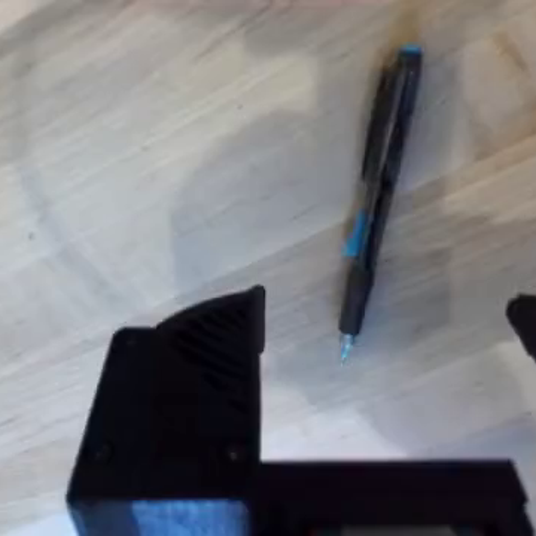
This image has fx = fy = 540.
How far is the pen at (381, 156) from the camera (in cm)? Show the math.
Actual size ≈ 13.0 cm
Endpoints: (341, 336), (407, 45)
Size in the image = √((407 − 341)² + (336 − 45)²) = 298 px
Depth = focal length × actual size ÷ size in the image = 540 × 13.0 ÷ 298 = 23.6 cm
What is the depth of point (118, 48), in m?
0.228
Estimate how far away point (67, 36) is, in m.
0.227
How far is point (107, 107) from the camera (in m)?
0.236
